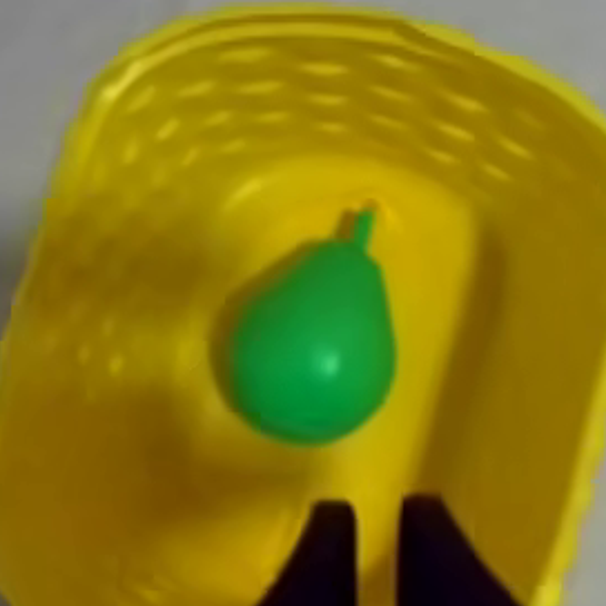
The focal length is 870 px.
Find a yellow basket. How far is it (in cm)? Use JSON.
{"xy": [277, 114], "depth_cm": 33.9}
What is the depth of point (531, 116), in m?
0.293
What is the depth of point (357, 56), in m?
0.297
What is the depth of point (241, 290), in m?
0.365
